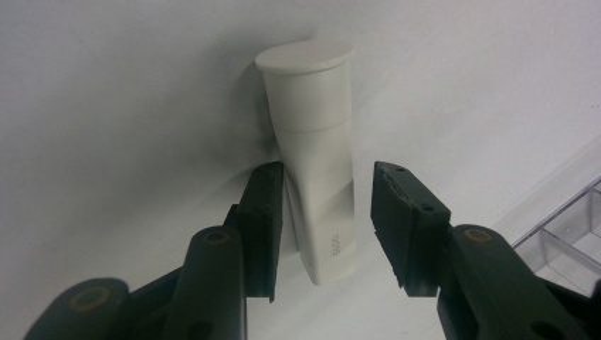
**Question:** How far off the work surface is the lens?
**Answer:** About 10.1cm.

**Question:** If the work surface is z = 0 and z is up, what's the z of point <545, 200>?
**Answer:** About 0.0cm.

